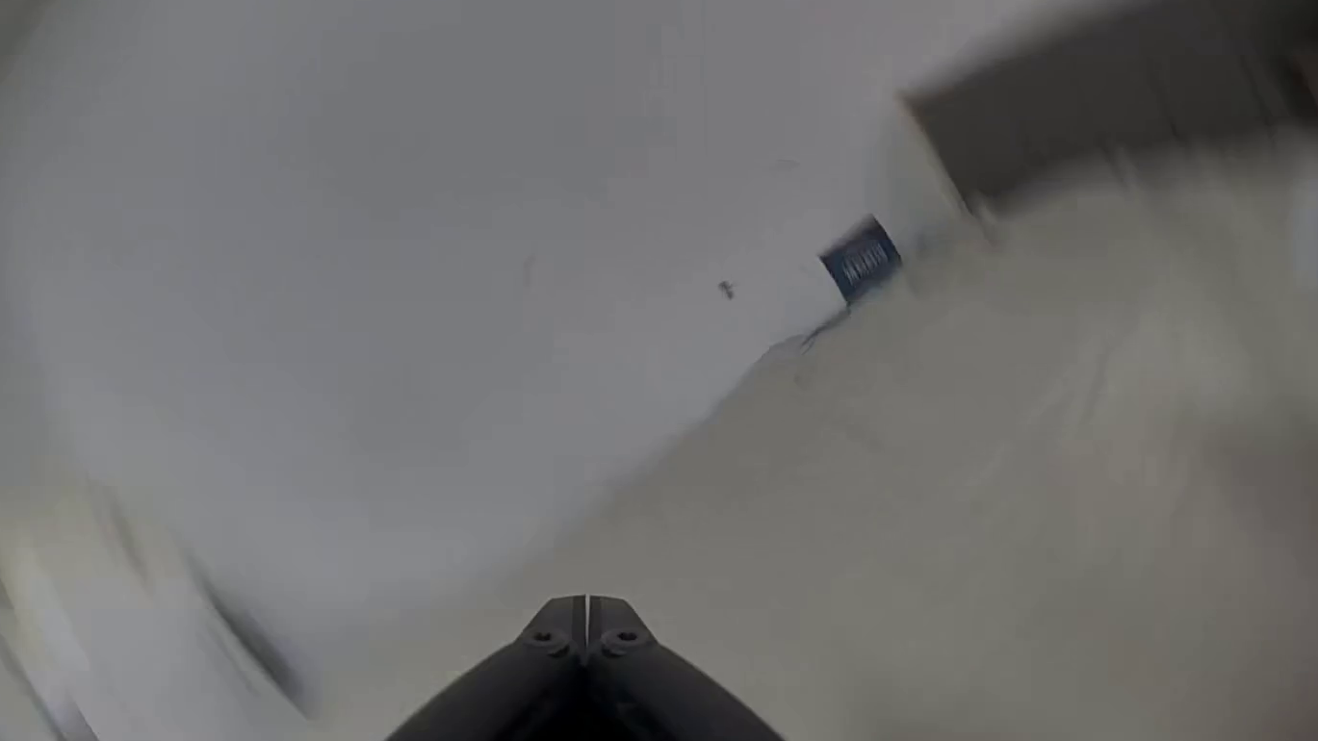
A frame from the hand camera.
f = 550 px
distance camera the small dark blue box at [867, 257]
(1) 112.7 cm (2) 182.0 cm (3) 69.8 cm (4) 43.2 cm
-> (1) 112.7 cm
